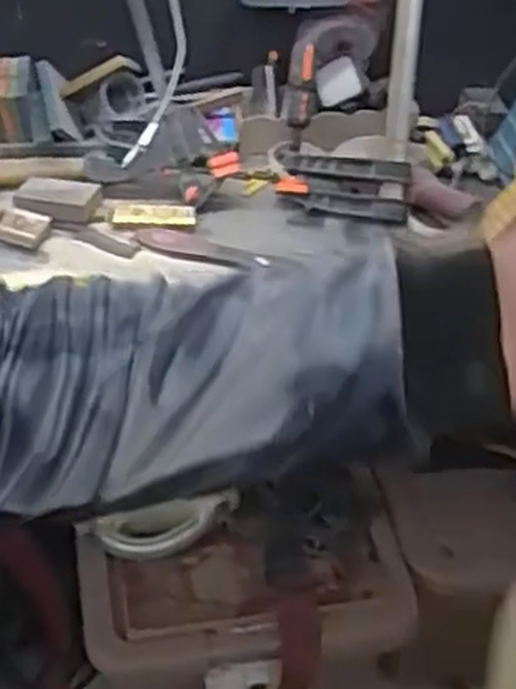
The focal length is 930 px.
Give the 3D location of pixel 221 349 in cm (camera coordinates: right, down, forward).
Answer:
(-1.6, 0.2, 39.3)

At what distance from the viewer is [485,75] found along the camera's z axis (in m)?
1.434

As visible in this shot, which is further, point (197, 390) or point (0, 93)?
point (0, 93)

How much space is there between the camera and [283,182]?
1274 millimetres

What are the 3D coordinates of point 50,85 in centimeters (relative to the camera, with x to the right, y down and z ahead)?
(-28.3, -35.3, 122.4)

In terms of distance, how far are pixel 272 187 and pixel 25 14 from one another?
1.373 feet

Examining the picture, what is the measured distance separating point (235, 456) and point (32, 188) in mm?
911

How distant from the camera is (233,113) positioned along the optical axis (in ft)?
4.459

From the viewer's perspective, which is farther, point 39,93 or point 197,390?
point 39,93

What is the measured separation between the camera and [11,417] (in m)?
0.393

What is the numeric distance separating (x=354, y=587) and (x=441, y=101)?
74.5 cm

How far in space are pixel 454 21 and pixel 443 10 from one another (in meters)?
0.024

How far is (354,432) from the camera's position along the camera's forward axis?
393 millimetres

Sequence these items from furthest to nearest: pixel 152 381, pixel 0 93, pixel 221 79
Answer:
1. pixel 221 79
2. pixel 0 93
3. pixel 152 381

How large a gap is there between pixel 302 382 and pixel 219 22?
101.8cm

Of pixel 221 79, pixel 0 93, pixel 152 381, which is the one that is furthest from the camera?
pixel 221 79

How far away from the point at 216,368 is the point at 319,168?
92.1 centimetres

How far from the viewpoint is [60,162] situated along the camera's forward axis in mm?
1276

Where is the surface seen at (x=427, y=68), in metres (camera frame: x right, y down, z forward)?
(0.264, -0.430, 1.436)

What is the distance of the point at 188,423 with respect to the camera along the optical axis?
1.282 ft

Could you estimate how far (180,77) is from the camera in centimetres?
132.0

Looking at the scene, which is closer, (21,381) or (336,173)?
(21,381)

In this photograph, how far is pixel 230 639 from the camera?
4.053 ft
